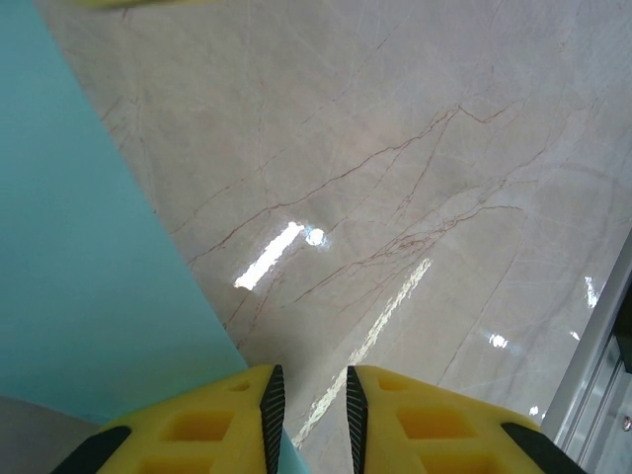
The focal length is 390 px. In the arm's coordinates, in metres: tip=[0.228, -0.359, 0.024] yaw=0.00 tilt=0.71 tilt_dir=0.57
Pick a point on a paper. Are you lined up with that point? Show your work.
Paper: pixel (90, 248)
Going straight down, the gripper lands at: (295, 373)
Gap right in the picture ≈ -0.044 m
Gap up in the picture ≈ 0.036 m
Picture right, in the arm's axes = (cos(yaw), sin(yaw)) = (cos(0.00), sin(0.00)) = (1.000, 0.000)
Picture up, in the arm's axes = (-sin(yaw), cos(yaw)) = (0.000, 1.000)
Move = gap right * picture right + gap up * picture up = -0.044 * (1.000, 0.000) + 0.036 * (0.000, 1.000) = (-0.044, 0.036) m
Target = tip + move = (0.228, -0.359) + (-0.044, 0.036) = (0.184, -0.323) m
Length of the move = sqrt((-0.044)^2 + 0.036^2) = 0.057 m
Lined up (within 0.02 m)? 0.057 >= 0.02, so no
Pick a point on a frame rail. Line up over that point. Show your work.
Frame rail: pixel (592, 346)
Going straight down, the gripper lands at: (295, 373)
Gap right in the picture ≈ 0.212 m
Gap up in the picture ≈ -0.042 m (measured in the arm's xy plane; from this camera angle, the point appears above the landing spot)
Picture right, in the arm's axes = (cos(yaw), sin(yaw)) = (cos(0.00), sin(0.00)) = (1.000, 0.000)
Picture up, in the arm's axes = (-sin(yaw), cos(yaw)) = (0.000, 1.000)
Move = gap right * picture right + gap up * picture up = 0.212 * (1.000, 0.000) + (-0.042) * (0.000, 1.000) = (0.212, -0.042) m
Target = tip + move = (0.228, -0.359) + (0.212, -0.042) = (0.440, -0.401) m
Length of the move = sqrt(0.212^2 + (-0.042)^2) = 0.216 m
Lined up before the move (within 0.02 m)? 0.216 >= 0.02, so no
